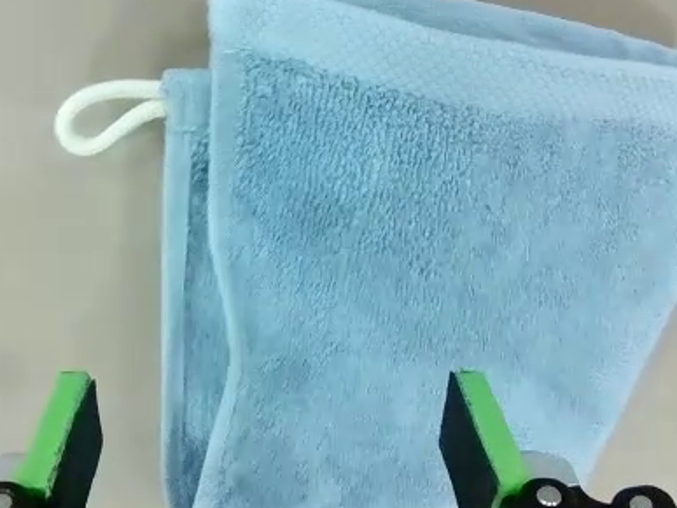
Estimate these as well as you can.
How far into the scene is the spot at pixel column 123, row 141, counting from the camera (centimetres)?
19 cm

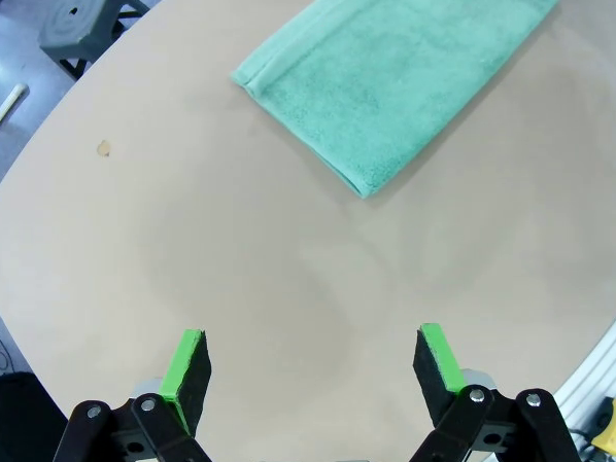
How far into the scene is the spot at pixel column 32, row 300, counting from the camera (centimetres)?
34 cm

